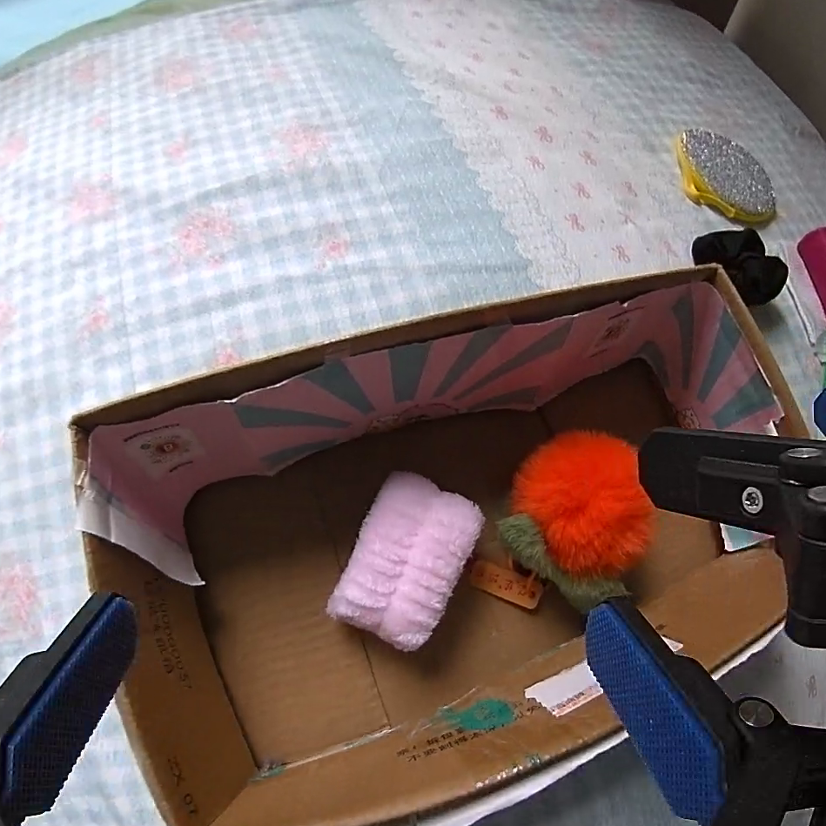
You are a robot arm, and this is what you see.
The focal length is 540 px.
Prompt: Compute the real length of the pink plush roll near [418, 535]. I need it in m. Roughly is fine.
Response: 0.07 m, roughly.

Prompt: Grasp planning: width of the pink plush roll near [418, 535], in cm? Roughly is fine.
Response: 5 cm, roughly.

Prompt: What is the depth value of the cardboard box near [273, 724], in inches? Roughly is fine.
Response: Its depth is about 10 in.

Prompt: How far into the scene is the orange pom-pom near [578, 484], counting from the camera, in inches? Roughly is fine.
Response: 9 in or so.

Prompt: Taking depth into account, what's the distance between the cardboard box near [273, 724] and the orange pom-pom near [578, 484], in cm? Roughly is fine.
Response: 19 cm

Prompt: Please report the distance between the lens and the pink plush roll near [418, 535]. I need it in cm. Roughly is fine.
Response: Approximately 24 cm.

